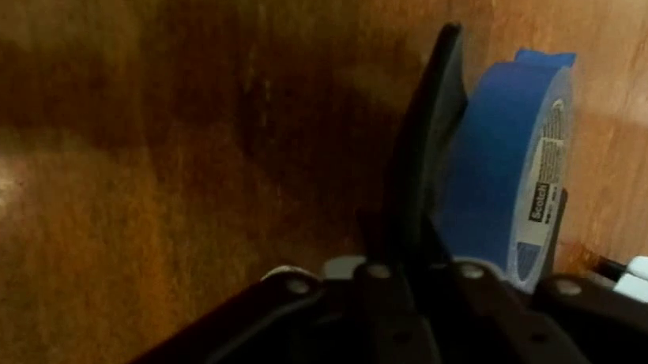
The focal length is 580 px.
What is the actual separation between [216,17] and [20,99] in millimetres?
67

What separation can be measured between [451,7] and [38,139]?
189 millimetres

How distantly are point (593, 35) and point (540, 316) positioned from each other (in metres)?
0.317

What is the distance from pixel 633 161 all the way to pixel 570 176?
0.360 ft

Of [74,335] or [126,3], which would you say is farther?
[74,335]

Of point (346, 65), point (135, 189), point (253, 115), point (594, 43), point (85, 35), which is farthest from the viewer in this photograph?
point (594, 43)

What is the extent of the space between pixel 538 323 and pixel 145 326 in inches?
6.01

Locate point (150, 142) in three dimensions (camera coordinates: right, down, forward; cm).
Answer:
(-5.7, -1.3, 18.8)

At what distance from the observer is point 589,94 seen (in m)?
0.398

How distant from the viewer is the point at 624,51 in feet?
1.350

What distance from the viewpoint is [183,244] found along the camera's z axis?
0.694 ft

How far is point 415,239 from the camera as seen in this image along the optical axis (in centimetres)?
14.9

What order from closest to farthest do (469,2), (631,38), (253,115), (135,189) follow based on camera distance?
(135,189)
(253,115)
(469,2)
(631,38)

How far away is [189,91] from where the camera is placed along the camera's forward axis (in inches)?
7.53

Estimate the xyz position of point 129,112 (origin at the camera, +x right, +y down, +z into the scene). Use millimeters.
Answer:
(-61, -22, 180)

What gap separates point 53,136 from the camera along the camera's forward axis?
0.166 m

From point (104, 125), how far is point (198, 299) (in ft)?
0.274

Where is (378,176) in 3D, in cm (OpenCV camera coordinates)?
(2.5, -0.3, 27.6)

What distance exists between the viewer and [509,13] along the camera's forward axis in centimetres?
30.3

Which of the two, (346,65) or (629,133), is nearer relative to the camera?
(346,65)

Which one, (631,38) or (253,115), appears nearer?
(253,115)

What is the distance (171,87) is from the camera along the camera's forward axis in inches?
7.33

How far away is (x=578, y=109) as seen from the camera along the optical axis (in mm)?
394
